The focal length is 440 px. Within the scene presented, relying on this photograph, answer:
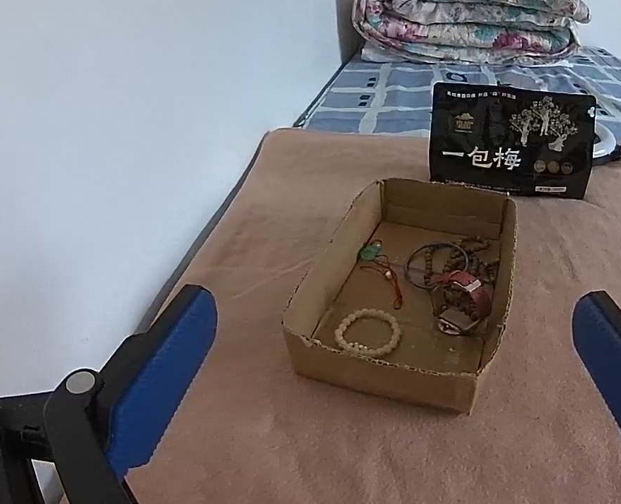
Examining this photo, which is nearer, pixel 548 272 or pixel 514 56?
pixel 548 272

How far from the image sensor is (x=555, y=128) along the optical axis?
1.677 feet

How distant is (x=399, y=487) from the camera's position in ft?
0.953

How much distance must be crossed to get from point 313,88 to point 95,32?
0.742 metres

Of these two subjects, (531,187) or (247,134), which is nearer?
(531,187)

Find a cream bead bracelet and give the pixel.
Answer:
(368, 328)

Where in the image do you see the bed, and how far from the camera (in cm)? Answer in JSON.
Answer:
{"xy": [460, 464], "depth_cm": 29.6}

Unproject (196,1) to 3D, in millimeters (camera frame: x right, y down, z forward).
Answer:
(-162, -310, 484)

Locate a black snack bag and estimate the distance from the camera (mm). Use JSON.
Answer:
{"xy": [513, 140], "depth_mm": 538}

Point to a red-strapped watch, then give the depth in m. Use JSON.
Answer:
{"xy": [463, 288], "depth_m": 0.362}

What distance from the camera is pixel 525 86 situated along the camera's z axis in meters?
0.983

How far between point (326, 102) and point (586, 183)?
64.2 cm

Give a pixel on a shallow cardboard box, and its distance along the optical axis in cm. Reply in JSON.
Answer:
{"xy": [389, 369], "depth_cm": 31.2}

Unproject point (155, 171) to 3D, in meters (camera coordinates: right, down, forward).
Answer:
(-0.180, -0.085, 0.476)

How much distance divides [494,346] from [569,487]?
5.27 inches

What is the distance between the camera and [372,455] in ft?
1.036

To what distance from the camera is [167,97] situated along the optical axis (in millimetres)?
476

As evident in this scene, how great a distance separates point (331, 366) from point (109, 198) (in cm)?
26.6

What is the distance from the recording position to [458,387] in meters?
0.301

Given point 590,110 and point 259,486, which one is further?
point 590,110

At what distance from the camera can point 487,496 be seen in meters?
0.269

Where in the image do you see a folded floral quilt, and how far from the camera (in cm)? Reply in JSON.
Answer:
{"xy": [470, 13], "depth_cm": 109.4}

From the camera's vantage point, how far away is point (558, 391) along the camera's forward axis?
32.3 cm
